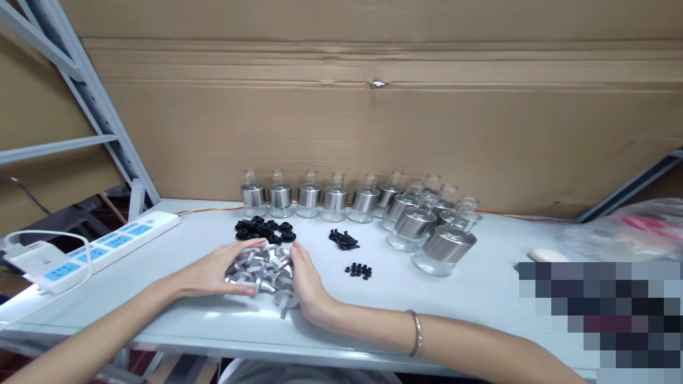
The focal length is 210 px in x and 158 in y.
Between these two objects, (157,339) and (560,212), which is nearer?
(157,339)

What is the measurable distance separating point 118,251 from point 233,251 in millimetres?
232

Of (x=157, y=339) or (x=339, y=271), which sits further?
(x=339, y=271)

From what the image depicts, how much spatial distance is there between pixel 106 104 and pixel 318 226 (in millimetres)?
548

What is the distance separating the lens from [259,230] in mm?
400

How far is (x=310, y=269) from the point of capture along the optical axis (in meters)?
0.271

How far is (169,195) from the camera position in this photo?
0.498 m

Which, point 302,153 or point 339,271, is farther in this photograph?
point 302,153

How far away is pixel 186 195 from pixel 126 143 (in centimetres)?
20.2

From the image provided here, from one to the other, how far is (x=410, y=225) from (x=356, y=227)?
0.123 meters

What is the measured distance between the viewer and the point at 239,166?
1.472 ft

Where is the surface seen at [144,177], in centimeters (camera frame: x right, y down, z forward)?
(-50.3, -5.1, 44.4)

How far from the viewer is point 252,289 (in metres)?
0.257

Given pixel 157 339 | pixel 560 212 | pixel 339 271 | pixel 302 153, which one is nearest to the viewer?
pixel 157 339

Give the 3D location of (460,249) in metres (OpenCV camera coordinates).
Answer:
(0.177, 0.116, 0.359)

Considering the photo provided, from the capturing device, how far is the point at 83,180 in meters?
0.359

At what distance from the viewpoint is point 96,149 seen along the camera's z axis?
358mm

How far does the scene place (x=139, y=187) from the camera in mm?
443

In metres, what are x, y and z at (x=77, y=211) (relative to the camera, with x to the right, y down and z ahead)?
(-1.220, 0.115, 0.734)

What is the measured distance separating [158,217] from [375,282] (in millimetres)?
475

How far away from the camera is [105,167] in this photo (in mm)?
382

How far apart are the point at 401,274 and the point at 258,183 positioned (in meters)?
0.366

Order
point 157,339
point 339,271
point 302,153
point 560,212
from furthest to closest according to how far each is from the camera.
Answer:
point 560,212, point 302,153, point 339,271, point 157,339
